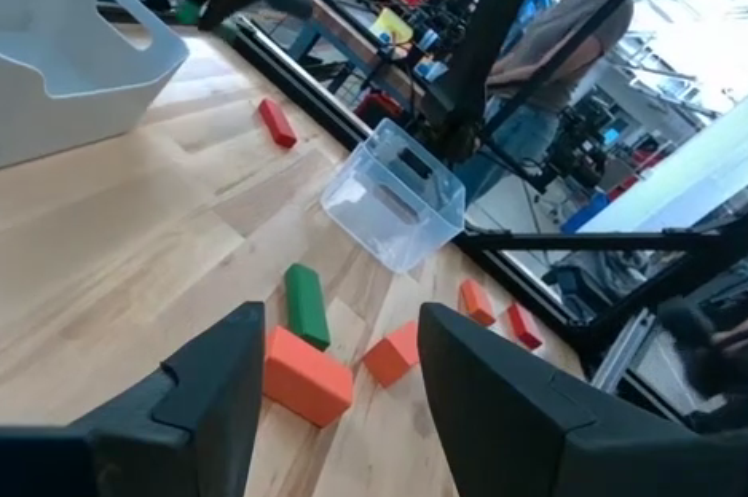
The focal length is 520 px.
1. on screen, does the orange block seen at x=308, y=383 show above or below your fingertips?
In the image, the orange block seen at x=308, y=383 is below the fingertips.
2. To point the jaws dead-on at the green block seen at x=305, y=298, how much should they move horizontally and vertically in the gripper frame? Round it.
It's 0.01 m left and 0.12 m down in the gripper's frame.
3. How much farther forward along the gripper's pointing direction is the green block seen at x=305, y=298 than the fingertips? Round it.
0.25 m ahead.
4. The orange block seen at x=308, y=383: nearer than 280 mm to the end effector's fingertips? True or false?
true
